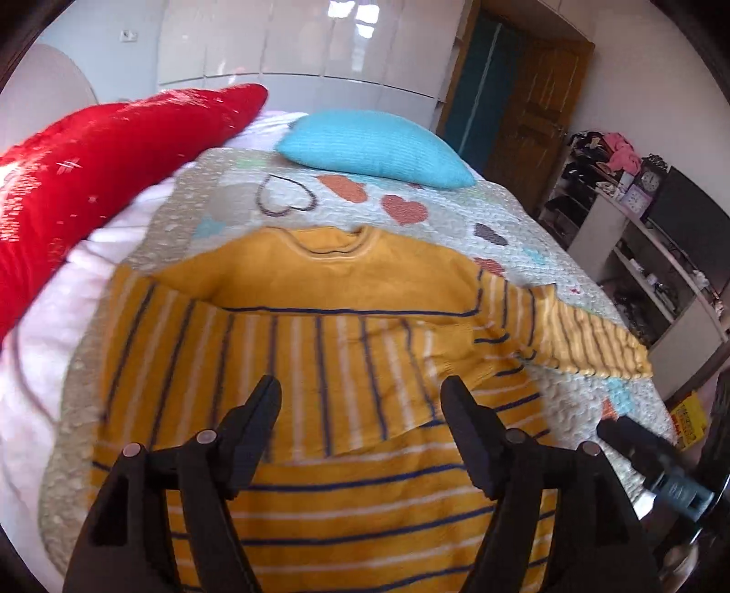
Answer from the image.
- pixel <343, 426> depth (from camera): 19.0 centimeters.
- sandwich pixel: Not in view.
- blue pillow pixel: <374, 146>
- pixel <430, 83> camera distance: 152.9 centimeters.
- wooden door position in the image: <529, 110>
